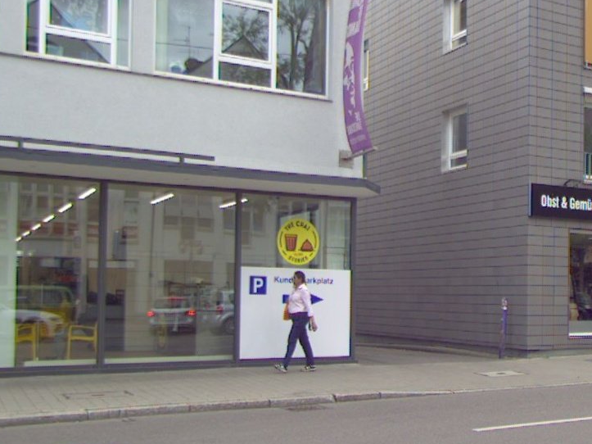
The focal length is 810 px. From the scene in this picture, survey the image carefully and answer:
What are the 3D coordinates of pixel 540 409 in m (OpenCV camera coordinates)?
(2.78, 2.05, 8.80)

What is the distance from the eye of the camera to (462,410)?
8935 millimetres

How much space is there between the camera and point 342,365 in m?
13.4

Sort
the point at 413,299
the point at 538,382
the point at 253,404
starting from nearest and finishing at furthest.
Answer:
1. the point at 253,404
2. the point at 538,382
3. the point at 413,299

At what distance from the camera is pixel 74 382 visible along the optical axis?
11399mm

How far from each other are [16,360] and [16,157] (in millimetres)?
2926

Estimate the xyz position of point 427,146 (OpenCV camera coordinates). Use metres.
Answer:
(3.25, -1.79, 19.67)

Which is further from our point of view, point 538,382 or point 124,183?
point 124,183

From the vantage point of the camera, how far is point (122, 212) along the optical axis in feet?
57.1

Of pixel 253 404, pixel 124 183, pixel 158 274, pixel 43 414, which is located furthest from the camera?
pixel 158 274

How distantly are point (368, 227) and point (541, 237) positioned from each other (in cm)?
684

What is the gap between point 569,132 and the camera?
1666cm

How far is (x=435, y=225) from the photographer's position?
19.1m

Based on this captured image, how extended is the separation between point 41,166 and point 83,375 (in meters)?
3.10

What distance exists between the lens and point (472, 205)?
58.4ft

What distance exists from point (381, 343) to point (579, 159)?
6.33 meters

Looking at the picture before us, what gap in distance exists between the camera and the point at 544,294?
1622 centimetres

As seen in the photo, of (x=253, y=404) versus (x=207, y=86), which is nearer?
(x=253, y=404)

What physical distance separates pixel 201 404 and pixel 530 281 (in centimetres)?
860

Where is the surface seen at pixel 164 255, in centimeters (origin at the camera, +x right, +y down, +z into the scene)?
(-272, 71, 1774)

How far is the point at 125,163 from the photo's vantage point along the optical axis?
12348 millimetres

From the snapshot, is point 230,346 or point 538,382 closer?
point 538,382

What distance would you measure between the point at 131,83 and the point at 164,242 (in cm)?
505
